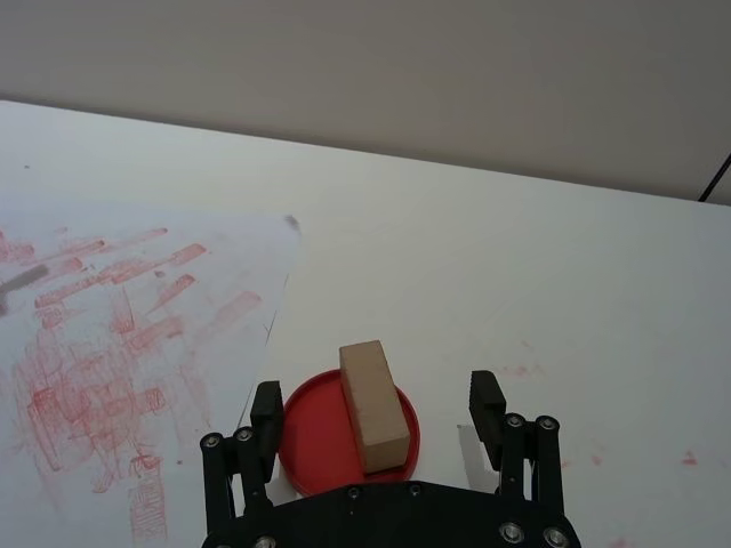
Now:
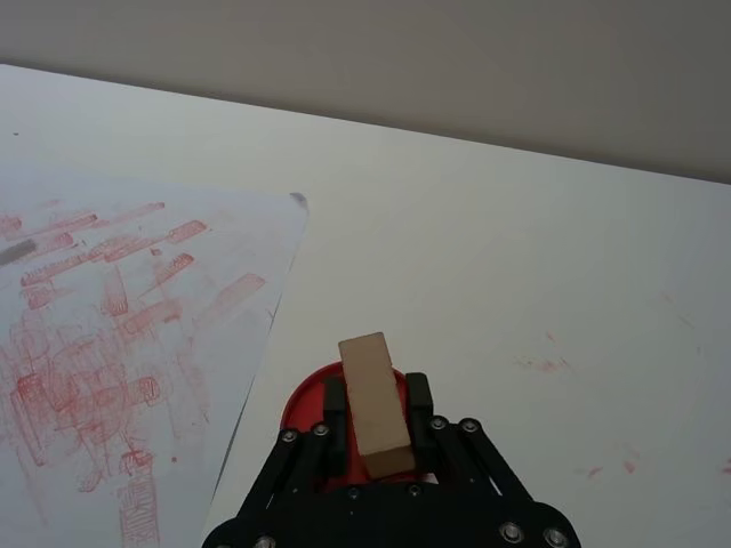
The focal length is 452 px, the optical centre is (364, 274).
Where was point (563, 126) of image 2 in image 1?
[536, 149]
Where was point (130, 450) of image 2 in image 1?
[139, 455]
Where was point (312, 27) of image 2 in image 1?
[301, 65]
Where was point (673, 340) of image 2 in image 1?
[638, 344]
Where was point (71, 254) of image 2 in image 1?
[81, 277]
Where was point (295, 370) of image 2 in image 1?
[289, 379]
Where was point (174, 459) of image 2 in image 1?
[179, 462]
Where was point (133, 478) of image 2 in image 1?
[142, 480]
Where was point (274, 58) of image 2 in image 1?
[267, 92]
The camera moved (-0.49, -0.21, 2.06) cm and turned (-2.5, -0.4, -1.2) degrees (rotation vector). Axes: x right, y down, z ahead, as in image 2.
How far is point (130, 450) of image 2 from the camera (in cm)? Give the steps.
In image 1: (139, 455)
Lens distortion: small
With the camera's turn undone = (139, 455) rotated by (2.5, 0.4, 1.2) degrees = (143, 427)
Disparity in y = 427 - 450 = -23 px
Pixels from centre = 427 - 274 = 153 px
Depth = (focal length * move down - pixels from centre * move ahead) / disparity = (452 * (-0.21) - 153 * 2.06) / (-23) = (-94.92 - 315.18) / (-23) = -410.1 / (-23) = 17.8 cm
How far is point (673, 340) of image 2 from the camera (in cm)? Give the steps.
In image 1: (638, 344)
Lens distortion: small
With the camera's turn undone = (638, 344) rotated by (2.5, 0.4, 1.2) degrees = (639, 330)
Disparity in x = 639 - 673 = -34 px
Pixels from centre = 639 - 364 = 275 px
Depth = (focal length * move right - pixels from centre * move ahead) / disparity = (452 * (-0.49) - 275 * 2.06) / (-34) = (-221.48 - 566.5) / (-34) = -787.98 / (-34) = 23.2 cm
